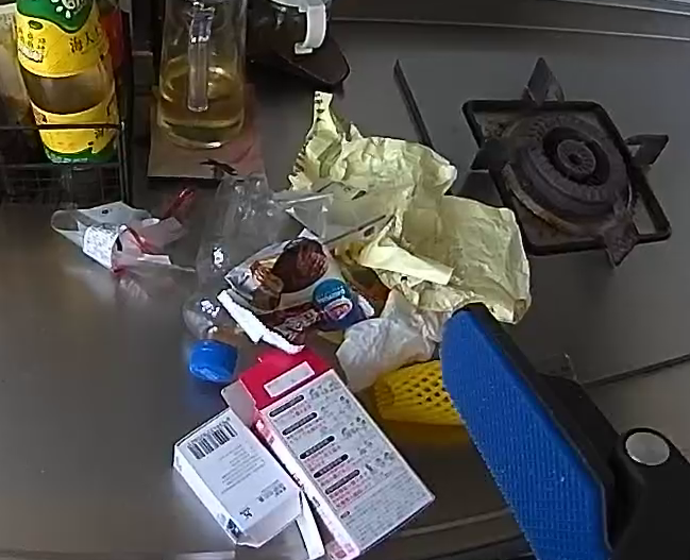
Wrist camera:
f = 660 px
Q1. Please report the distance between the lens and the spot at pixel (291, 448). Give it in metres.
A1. 0.381 metres

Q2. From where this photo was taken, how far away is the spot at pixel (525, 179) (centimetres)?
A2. 61.3 centimetres

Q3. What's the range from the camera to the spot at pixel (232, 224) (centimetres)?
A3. 46.7 centimetres

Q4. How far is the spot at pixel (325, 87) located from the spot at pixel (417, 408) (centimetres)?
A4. 35.6 centimetres

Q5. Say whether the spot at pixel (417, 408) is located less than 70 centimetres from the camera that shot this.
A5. yes

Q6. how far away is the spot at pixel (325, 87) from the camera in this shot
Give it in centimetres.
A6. 64.9 centimetres

